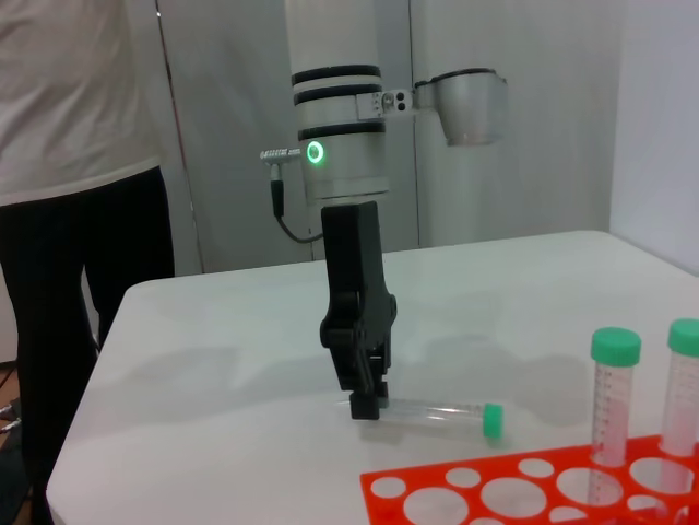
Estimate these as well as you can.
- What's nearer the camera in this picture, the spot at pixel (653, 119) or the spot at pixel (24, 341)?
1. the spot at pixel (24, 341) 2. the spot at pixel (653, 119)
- 2
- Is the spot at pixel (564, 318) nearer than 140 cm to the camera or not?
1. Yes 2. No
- 1
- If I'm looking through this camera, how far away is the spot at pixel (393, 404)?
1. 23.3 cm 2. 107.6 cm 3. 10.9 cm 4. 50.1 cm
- 4
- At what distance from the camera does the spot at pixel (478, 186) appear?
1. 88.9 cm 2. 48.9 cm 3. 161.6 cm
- 3
